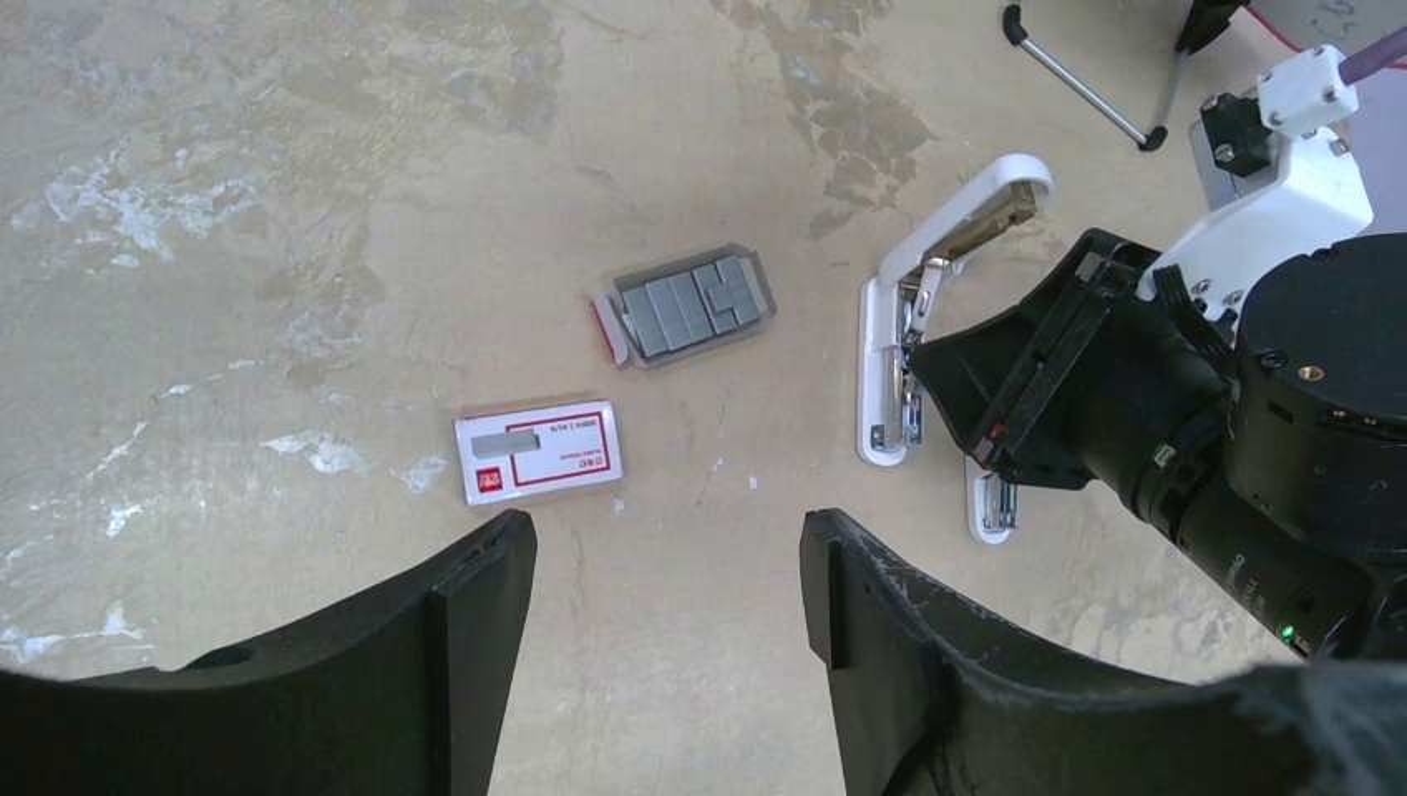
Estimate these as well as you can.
> need width of the red-and-white box
Use millimeters.
37 mm
> Camera-to-red-and-white box range, in millimeters?
309 mm
> the depth at the open grey tray, in millimeters?
352 mm
> Okay, and how long is the red-and-white box, in millimeters?
68 mm
